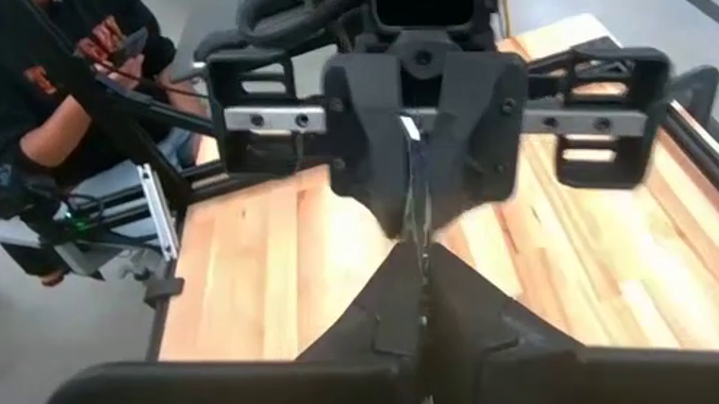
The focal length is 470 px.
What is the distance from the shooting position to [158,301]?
0.689 m

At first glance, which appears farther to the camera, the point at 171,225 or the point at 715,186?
the point at 171,225

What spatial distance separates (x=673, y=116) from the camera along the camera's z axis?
0.602 meters

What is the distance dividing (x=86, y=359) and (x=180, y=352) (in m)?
1.384

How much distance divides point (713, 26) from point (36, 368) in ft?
9.789

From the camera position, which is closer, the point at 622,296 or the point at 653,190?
the point at 622,296

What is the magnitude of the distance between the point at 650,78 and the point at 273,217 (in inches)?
24.09

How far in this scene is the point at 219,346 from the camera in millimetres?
608

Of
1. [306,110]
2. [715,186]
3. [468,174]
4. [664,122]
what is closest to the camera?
[468,174]

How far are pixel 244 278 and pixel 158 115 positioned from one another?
0.860 ft

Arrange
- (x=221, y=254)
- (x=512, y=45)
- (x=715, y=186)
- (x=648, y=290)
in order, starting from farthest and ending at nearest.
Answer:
(x=512, y=45), (x=221, y=254), (x=715, y=186), (x=648, y=290)

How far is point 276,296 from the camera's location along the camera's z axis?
0.631 meters

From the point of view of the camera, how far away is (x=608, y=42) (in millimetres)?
720

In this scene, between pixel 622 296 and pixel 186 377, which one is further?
pixel 622 296

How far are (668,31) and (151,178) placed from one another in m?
2.150

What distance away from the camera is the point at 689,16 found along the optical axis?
194.9 centimetres

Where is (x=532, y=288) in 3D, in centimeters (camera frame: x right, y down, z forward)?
(19.6, 9.8, 52.8)

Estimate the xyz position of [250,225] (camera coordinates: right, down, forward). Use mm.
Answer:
(-169, 35, 733)

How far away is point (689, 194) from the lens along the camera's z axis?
54.0 cm

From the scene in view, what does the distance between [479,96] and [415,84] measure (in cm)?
3.5

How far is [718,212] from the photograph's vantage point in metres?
0.517

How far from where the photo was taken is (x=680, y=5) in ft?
6.604

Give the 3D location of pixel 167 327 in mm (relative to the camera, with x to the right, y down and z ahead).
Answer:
(-262, 172, 653)
